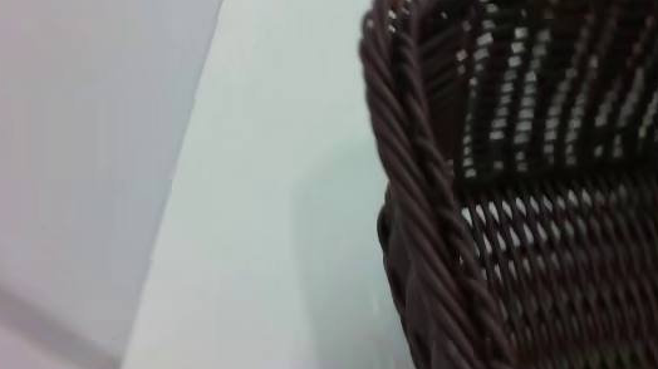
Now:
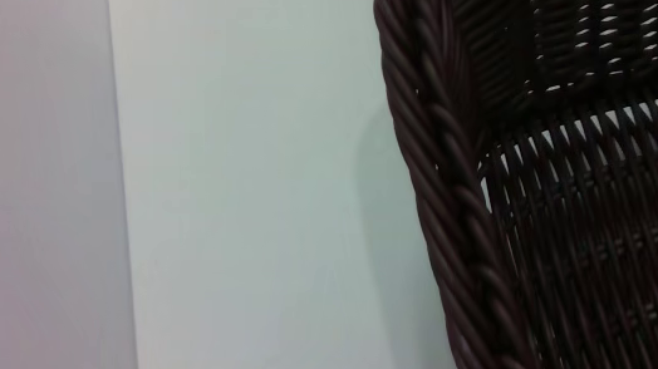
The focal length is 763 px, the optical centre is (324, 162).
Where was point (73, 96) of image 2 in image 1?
[176, 23]
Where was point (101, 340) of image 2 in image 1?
[128, 235]
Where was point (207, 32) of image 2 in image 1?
[310, 14]
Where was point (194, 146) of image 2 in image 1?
[265, 104]
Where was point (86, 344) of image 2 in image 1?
[116, 232]
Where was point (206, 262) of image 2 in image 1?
[241, 206]
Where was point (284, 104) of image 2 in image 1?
[356, 98]
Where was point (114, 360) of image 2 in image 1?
[132, 258]
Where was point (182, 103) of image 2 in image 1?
[267, 65]
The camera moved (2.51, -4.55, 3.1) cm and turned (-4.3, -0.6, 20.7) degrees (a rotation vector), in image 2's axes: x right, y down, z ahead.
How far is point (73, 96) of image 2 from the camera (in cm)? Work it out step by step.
Same point in image 1: (176, 23)
Lens distortion: small
Without the rotation = (176, 23) rotated by (4.3, 0.6, -20.7) degrees = (132, 26)
Parallax in y = 26 − 96 = -70 px
Pixels from centre = 26 − 162 = -136 px
Depth = (focal length × move down − pixels from centre × move ahead) / parallax = (763 × (-4.55) − (-136) × 3.1) / (-70) = (-3471.65 − (-421.6)) / (-70) = -3050.05 / (-70) = 43.6 cm
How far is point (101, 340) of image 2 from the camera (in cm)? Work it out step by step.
Same point in image 1: (128, 235)
Lens distortion: small
Without the rotation = (128, 235) rotated by (4.3, 0.6, -20.7) degrees = (166, 241)
Parallax in y = 241 − 340 = -99 px
Pixels from centre = 241 − 162 = 79 px
Depth = (focal length × move down − pixels from centre × move ahead) / parallax = (763 × (-4.55) − 79 × 3.1) / (-99) = (-3471.65 − 244.9) / (-99) = -3716.55 / (-99) = 37.5 cm
